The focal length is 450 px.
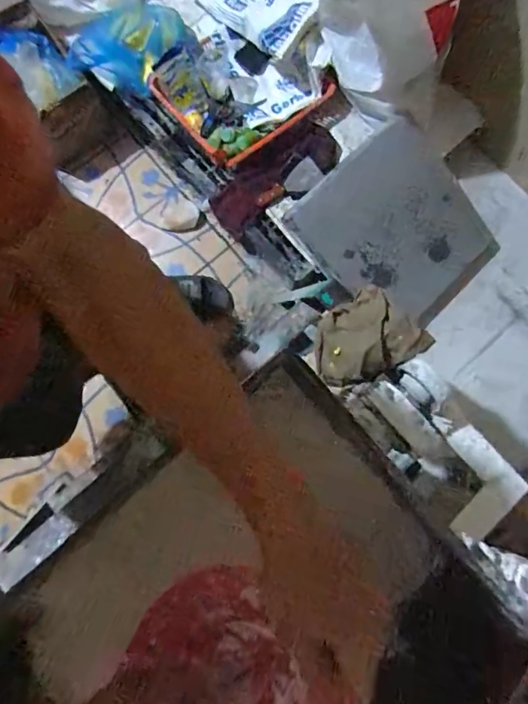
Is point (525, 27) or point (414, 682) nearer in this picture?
point (414, 682)

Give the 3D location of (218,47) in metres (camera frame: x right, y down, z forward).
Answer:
(-0.128, -0.870, 1.144)

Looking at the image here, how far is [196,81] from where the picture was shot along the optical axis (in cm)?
115.0

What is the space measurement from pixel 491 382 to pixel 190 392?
85.3cm

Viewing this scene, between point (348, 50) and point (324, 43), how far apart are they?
68 millimetres

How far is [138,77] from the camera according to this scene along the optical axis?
1.171m

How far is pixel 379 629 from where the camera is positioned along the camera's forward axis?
560mm

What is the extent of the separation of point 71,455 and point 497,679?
1089 millimetres

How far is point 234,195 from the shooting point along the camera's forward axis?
4.021 ft

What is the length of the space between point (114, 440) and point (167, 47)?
42.13 inches

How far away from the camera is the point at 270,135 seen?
3.824 feet

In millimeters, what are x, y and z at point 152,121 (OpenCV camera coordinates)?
(-321, -686, 1224)

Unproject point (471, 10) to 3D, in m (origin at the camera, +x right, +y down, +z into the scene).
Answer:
(0.504, -0.835, 0.945)

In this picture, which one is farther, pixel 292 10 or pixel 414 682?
pixel 292 10

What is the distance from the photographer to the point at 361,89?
110.2 cm

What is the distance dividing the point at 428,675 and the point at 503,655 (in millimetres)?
77

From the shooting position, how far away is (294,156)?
1.201 metres

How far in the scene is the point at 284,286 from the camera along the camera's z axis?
4.187 ft

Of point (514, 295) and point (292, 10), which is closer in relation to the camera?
point (292, 10)

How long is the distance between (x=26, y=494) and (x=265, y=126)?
118.8 cm

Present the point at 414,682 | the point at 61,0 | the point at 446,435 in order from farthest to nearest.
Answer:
the point at 61,0
the point at 446,435
the point at 414,682

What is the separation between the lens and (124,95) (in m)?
1.189

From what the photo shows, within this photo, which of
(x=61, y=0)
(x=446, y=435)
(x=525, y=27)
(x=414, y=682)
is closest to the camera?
(x=414, y=682)
